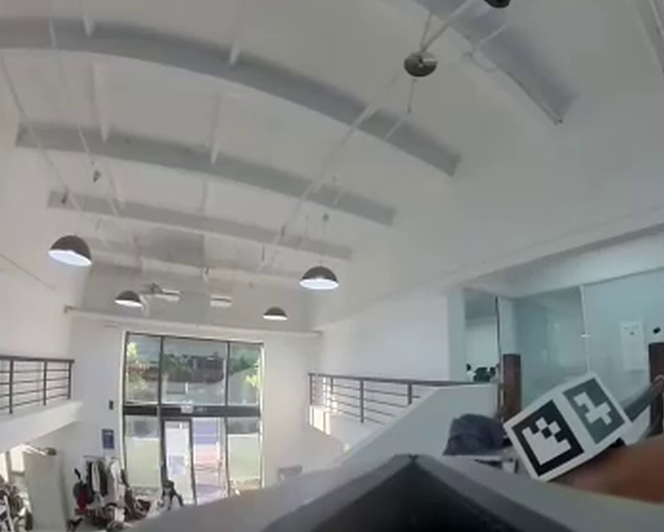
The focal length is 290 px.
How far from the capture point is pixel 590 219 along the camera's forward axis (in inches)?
71.73

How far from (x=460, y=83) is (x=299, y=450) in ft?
26.400

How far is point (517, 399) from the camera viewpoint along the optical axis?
2.110 metres

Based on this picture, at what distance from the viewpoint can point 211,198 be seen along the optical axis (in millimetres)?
4474

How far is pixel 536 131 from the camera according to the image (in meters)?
2.439

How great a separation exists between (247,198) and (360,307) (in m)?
2.511

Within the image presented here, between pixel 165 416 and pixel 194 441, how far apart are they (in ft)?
2.944

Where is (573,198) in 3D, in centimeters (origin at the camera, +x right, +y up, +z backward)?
(202.1, 69.6, -199.1)

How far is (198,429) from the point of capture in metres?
6.431

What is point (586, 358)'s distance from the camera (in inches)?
115.18

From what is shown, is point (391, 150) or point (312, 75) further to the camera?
point (391, 150)

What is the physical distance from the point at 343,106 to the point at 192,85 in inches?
59.07

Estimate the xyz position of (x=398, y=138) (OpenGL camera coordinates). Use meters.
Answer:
(0.677, 1.425, -3.126)

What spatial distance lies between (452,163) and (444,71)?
129.4 cm

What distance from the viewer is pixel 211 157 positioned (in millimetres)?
3675

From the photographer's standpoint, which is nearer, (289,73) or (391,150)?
(289,73)

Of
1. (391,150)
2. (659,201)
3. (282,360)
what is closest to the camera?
(659,201)

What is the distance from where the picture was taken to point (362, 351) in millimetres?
5112

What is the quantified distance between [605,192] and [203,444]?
8676mm

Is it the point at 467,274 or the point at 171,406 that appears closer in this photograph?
the point at 467,274

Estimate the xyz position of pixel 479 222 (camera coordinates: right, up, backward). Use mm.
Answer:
(1590, 529, -2969)

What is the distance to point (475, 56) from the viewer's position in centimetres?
181.2

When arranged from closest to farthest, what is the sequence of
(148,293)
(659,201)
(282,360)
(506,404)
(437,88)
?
1. (659,201)
2. (506,404)
3. (437,88)
4. (148,293)
5. (282,360)
